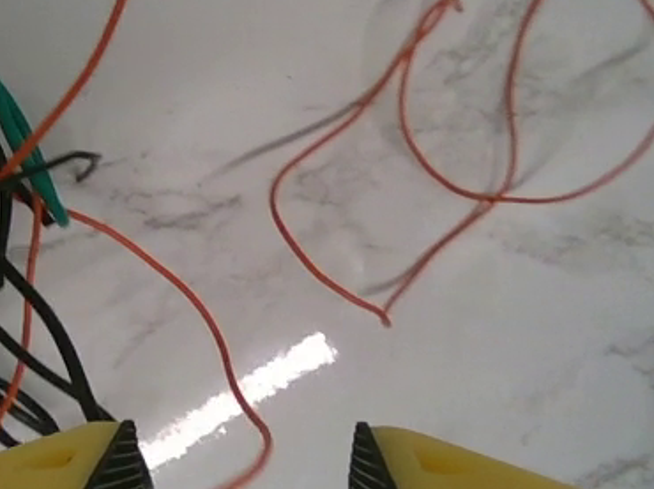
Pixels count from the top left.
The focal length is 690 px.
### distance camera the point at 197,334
about 199 mm

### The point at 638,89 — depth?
about 275 mm

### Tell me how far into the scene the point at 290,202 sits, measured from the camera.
about 210 mm

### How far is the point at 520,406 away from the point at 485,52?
about 127 mm

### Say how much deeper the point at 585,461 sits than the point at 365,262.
about 56 mm

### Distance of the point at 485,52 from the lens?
about 240 mm

